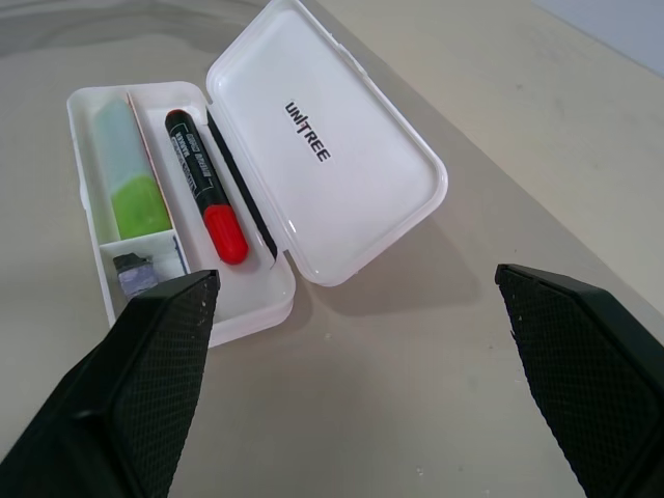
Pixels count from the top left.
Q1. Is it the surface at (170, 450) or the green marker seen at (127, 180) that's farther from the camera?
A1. The green marker seen at (127, 180)

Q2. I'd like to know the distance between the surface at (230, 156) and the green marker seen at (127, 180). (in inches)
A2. 3 inches

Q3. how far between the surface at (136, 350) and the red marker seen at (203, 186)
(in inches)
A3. 7 inches

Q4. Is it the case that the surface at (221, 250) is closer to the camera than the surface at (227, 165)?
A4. Yes

